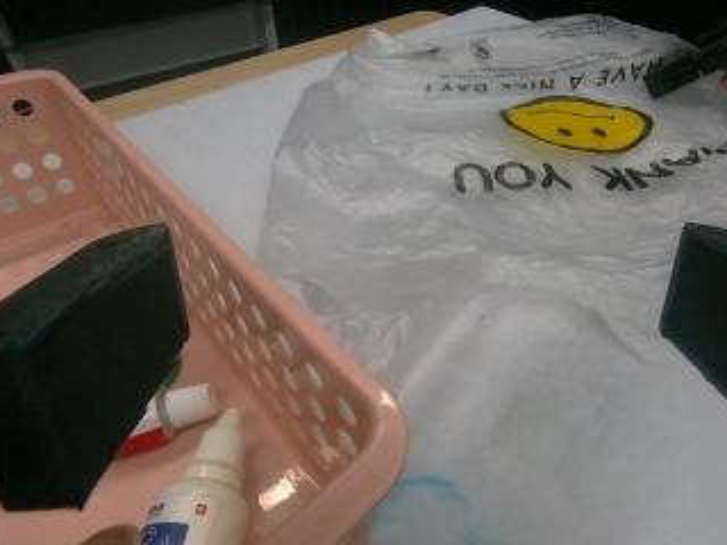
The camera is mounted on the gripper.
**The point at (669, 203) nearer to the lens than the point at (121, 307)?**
No.

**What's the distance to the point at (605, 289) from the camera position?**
Around 25cm.

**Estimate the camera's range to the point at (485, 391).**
Around 21cm.

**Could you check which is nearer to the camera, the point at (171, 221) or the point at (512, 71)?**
The point at (171, 221).

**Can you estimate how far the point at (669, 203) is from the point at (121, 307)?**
Around 33cm.

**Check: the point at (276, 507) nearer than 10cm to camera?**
No.

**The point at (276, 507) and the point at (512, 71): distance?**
Around 42cm.

